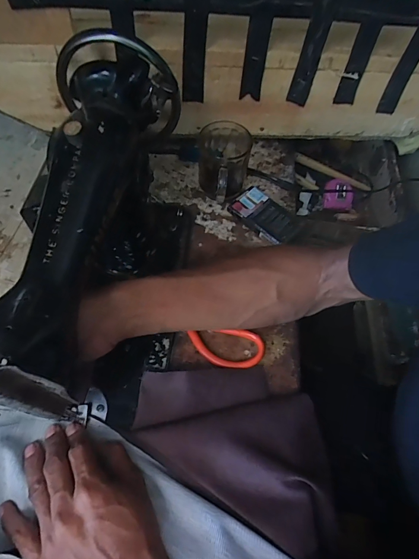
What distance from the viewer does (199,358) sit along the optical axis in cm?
39.6

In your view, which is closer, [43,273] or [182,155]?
[43,273]

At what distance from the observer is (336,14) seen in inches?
16.46

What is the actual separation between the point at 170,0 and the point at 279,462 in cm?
50.5

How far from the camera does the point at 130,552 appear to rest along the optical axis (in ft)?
0.883

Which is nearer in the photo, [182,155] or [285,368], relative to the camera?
[285,368]

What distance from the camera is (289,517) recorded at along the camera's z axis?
0.320m

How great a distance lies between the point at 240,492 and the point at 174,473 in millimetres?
65

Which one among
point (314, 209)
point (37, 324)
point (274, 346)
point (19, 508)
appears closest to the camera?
point (37, 324)

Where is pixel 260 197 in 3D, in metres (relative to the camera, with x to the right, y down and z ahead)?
(0.074, -0.119, 0.493)

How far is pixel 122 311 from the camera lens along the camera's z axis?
0.319m

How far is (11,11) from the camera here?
0.383 meters

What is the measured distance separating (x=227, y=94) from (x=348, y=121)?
20.1 centimetres

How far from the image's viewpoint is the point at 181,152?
533 mm

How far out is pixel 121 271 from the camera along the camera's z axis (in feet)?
1.442

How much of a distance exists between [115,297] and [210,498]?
0.688ft

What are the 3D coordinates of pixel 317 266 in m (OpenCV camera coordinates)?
(0.115, -0.014, 0.365)

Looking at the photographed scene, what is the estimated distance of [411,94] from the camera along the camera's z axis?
0.509 metres

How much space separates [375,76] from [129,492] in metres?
0.590

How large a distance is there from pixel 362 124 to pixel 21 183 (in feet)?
1.746

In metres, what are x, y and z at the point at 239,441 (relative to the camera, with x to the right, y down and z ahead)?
(0.029, 0.158, 0.334)

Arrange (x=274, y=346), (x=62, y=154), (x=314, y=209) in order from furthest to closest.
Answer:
(x=314, y=209) → (x=274, y=346) → (x=62, y=154)

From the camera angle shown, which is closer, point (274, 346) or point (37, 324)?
point (37, 324)
